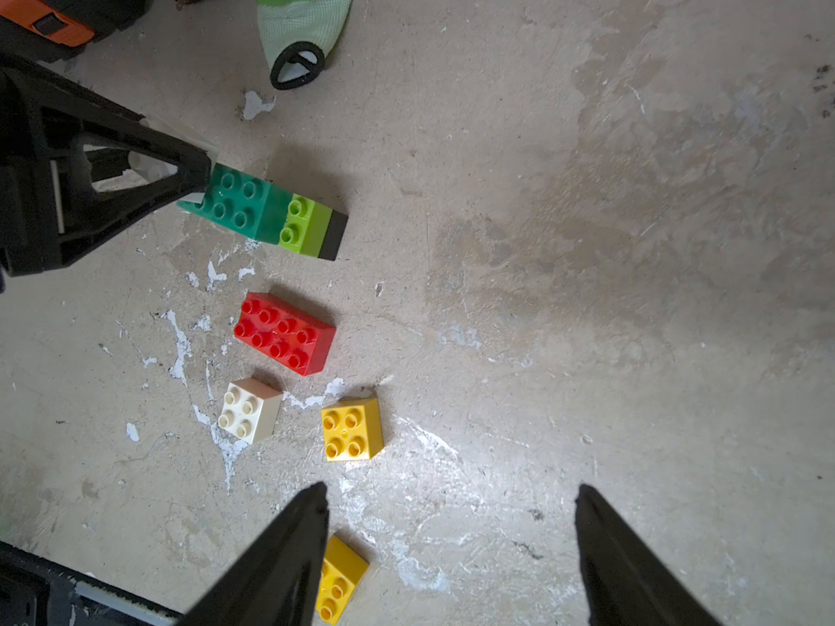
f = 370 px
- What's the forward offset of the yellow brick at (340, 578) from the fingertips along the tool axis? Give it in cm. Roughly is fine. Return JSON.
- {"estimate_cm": 7}
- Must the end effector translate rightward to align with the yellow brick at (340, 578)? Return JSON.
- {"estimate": false}
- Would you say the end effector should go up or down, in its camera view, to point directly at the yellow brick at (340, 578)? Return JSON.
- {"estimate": "down"}
